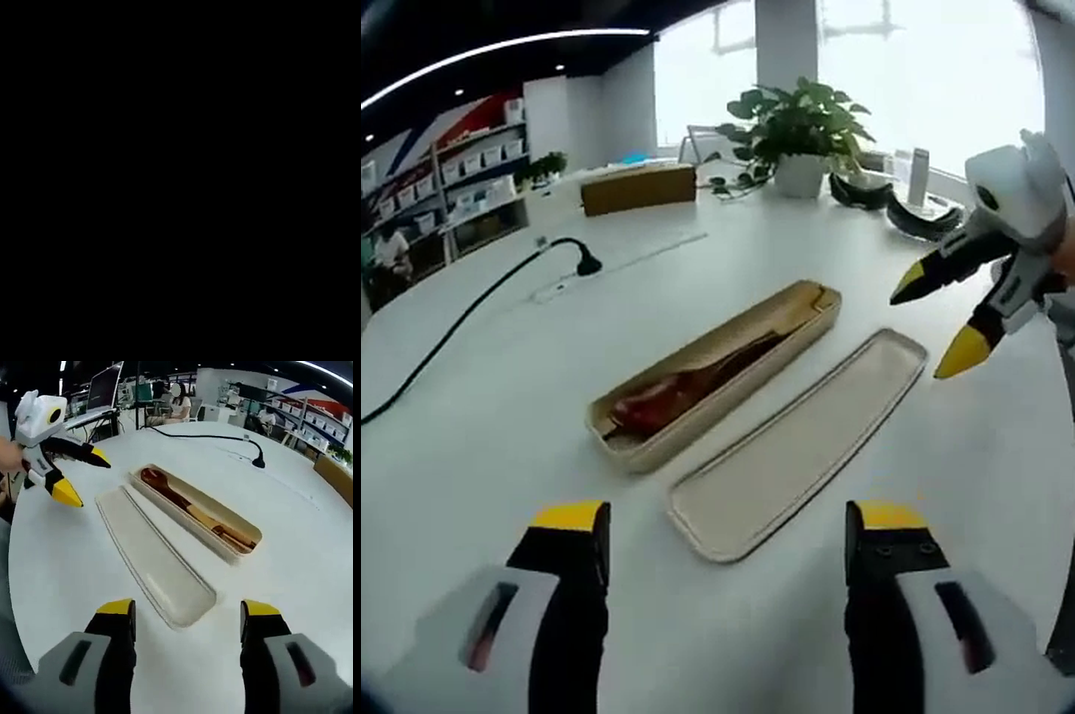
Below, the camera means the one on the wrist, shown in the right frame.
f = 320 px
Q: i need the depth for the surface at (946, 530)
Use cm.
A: about 11.9 cm
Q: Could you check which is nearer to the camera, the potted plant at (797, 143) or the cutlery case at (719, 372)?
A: the cutlery case
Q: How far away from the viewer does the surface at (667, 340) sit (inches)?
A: about 10.6 in
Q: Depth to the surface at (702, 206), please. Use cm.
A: about 68.4 cm
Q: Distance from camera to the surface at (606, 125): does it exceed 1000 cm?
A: no
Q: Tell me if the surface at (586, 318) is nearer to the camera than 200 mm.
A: no
